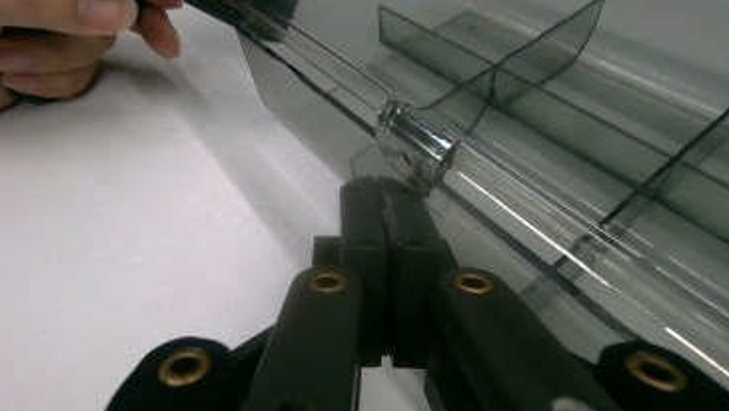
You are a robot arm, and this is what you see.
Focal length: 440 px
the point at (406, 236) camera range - 79 millimetres
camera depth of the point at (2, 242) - 153 millimetres
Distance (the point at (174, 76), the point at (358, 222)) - 163 millimetres
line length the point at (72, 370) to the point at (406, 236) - 110 millimetres
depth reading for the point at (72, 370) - 122 millimetres
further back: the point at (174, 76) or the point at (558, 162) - the point at (174, 76)
